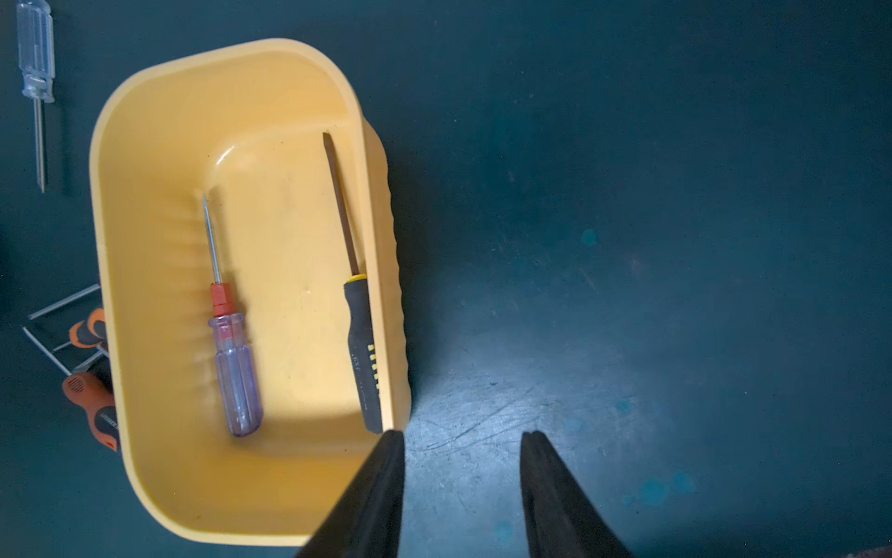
Q: Is the black-and-yellow handle at 363,352 on the gripper's line, within 30 millimetres? True or false?
A: False.
Q: Along the gripper's forward direction, how far do the fingertips have left to the black-and-yellow handle at 363,352, in millimetres? Digits only.
A: 97
Q: The gripper needs to line up with the orange-and-black handle at 91,401; what side-to-side move does that take, in millimetres?
A: left: 274
